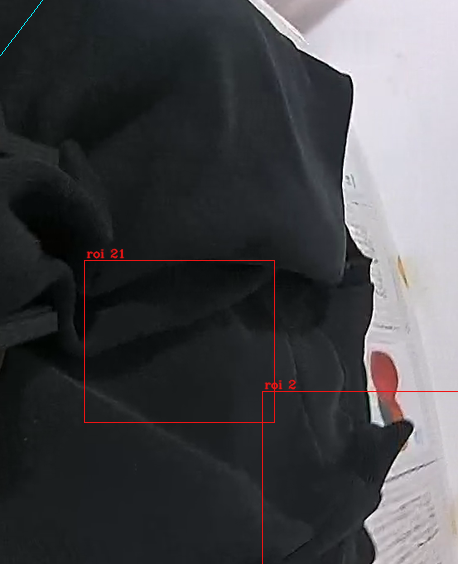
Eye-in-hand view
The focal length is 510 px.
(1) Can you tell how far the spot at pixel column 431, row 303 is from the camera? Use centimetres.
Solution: 49.0
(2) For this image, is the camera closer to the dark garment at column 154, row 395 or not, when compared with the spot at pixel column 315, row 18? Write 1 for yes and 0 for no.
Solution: 1
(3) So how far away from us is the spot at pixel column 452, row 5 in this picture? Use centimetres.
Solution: 50.2
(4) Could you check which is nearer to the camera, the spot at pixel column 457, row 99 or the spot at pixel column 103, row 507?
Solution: spot at pixel column 103, row 507
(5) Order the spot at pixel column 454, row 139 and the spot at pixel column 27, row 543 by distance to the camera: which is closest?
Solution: spot at pixel column 27, row 543
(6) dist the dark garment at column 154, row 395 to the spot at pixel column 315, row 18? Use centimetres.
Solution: 61.9
